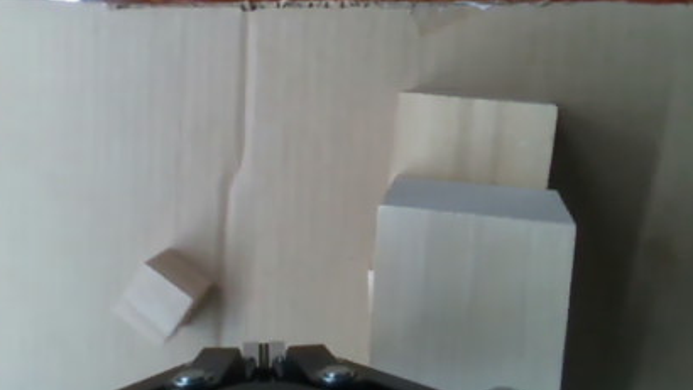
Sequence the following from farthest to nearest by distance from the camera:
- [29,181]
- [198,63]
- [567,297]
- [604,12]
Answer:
[29,181] > [198,63] > [604,12] > [567,297]

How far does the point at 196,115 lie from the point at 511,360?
200 millimetres

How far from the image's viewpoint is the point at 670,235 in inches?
13.71

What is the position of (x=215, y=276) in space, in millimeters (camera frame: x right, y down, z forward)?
(-66, 41, 386)

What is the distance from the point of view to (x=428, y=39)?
1.154ft

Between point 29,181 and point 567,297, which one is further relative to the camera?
point 29,181

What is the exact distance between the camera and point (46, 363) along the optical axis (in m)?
0.411

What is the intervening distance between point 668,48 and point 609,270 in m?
0.100

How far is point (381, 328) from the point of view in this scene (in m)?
0.254

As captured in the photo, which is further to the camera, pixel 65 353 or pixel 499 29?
pixel 65 353

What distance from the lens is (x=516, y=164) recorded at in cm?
29.3

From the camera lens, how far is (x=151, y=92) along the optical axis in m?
0.376

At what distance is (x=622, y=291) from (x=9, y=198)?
30.8cm

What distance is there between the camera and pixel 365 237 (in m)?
0.370

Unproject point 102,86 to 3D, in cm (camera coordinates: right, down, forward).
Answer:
(-12.5, -5.5, 38.1)

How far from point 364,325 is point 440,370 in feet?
0.422

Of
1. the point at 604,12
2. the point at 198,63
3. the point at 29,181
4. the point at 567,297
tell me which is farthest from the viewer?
the point at 29,181

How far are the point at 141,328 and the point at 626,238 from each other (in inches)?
8.88

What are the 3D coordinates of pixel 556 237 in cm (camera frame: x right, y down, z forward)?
(6.3, 1.2, 23.8)

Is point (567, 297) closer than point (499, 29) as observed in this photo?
Yes

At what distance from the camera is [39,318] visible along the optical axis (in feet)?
1.336

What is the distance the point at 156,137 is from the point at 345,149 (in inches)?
3.83

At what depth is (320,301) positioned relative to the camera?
379 mm
